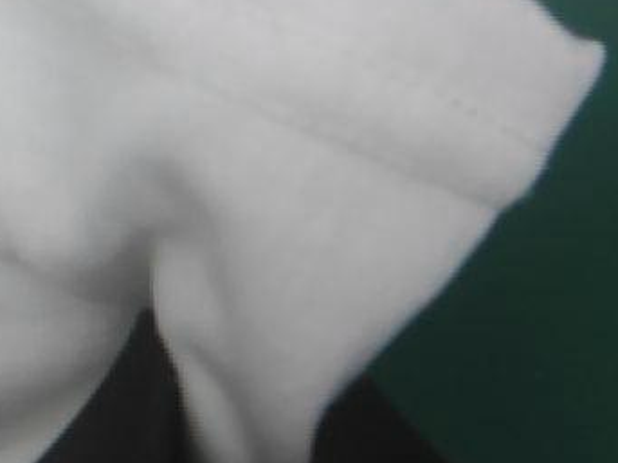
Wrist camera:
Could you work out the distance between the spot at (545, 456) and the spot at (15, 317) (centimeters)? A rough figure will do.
Roughly 12 cm.
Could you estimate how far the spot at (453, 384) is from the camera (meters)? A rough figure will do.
Roughly 0.19 m.
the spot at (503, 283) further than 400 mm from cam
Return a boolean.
False
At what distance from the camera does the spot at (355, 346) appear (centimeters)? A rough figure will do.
Roughly 9 cm.
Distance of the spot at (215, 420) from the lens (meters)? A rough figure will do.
Roughly 0.10 m.
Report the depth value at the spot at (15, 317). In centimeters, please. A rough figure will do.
Roughly 11 cm.
